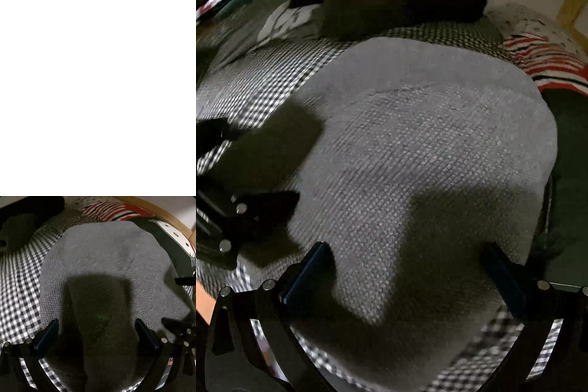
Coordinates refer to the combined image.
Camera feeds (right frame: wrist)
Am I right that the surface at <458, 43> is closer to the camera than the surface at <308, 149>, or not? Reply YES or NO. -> NO
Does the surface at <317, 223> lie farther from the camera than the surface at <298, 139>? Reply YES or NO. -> NO
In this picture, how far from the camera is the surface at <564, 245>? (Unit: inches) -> 4.2
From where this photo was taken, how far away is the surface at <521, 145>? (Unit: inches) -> 4.3
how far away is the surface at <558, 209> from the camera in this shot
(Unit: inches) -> 4.9
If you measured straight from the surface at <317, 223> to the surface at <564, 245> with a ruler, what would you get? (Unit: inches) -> 8.1
